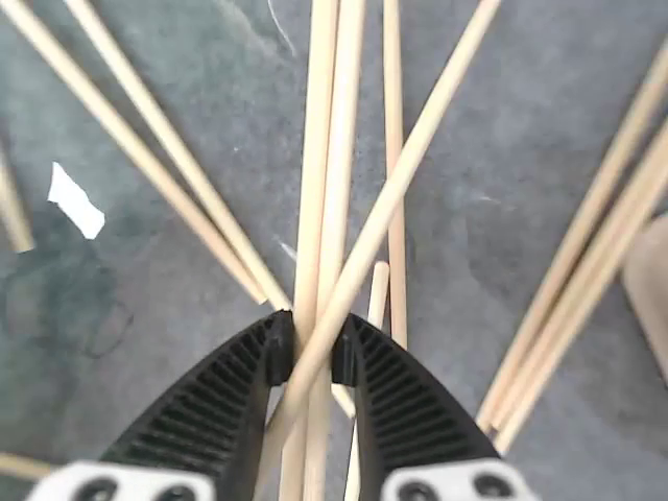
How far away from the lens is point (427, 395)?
0.096m

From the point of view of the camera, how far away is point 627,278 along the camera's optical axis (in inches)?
6.85

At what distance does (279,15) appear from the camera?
0.157 meters

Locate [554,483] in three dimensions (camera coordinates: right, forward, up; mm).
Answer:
(87, 194, -96)

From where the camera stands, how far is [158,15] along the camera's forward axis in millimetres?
157

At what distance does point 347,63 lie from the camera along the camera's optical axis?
0.389 ft

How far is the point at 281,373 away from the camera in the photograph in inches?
4.60

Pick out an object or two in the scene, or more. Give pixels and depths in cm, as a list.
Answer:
- pinched sticks (321, 188): 12.3 cm

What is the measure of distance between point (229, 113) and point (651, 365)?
18.6 cm

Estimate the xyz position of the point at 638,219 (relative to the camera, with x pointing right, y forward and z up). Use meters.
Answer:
(0.105, 0.169, 0.011)

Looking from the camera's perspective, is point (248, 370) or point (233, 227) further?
point (233, 227)

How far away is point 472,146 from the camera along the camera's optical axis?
166 millimetres

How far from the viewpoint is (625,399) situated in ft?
0.613

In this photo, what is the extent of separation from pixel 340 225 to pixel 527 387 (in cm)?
10.9

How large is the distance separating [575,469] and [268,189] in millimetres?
166

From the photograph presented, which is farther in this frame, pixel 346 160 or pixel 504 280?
pixel 504 280

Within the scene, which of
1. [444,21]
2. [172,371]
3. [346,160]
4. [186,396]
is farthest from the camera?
[172,371]

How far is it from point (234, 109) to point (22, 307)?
0.108 meters
